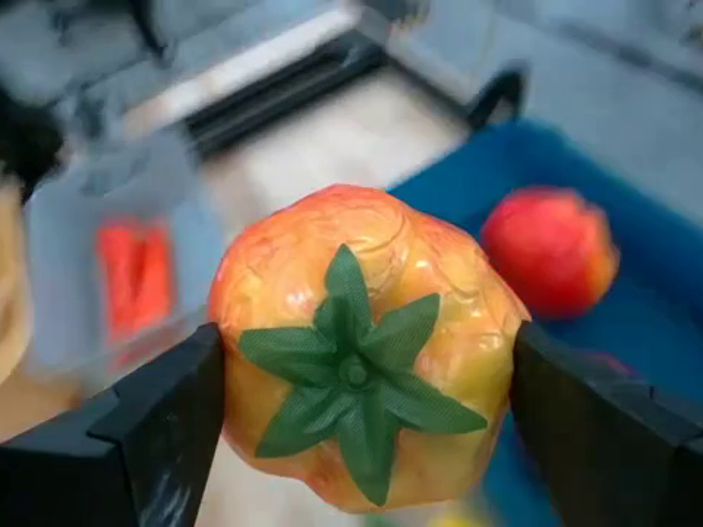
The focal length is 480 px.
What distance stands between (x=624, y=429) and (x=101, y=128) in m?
0.585

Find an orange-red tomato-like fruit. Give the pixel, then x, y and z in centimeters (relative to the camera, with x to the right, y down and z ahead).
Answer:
(358, 352), at (0.1, 1.8, 9.5)

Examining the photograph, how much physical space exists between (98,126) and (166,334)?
34.5 centimetres

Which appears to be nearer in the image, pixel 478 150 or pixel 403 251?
pixel 403 251

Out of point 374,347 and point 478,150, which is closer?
point 374,347

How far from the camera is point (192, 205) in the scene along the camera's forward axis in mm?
448

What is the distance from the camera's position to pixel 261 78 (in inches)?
21.28

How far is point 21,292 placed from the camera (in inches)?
12.53

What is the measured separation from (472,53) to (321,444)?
2164mm

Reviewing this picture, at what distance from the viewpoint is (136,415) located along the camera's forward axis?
63 mm

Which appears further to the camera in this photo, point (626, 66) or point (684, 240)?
point (626, 66)

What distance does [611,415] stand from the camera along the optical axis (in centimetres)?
7.3

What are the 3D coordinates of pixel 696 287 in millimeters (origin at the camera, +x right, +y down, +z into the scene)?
(206, 15, 297)

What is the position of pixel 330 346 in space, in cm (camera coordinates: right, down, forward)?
(-0.4, 1.6, 9.3)

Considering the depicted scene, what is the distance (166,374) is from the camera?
7.7 centimetres

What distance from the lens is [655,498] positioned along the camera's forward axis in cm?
6.5

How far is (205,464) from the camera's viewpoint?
8.9cm

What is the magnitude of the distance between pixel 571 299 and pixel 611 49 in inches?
76.70
